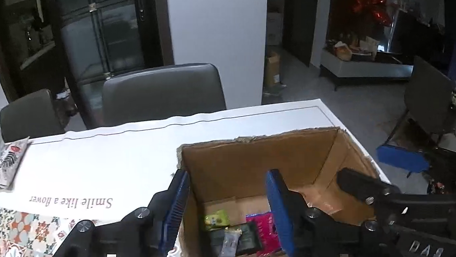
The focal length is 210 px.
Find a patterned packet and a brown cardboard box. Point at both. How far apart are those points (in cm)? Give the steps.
Patterned packet: pixel (267, 233), depth: about 27.5 cm
Brown cardboard box: pixel (271, 78), depth: about 146.1 cm
Difference in the image plane: about 55.8 cm
Depth difference = 146.1 - 27.5 = 118.6 cm
Total distance = sqrt(difference in the image plane^2 + depth difference^2) = sqrt(55.8^2 + 118.6^2) = 131.1 cm
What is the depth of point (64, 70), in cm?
111.8
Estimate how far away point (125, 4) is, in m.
1.010
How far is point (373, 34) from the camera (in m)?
1.959
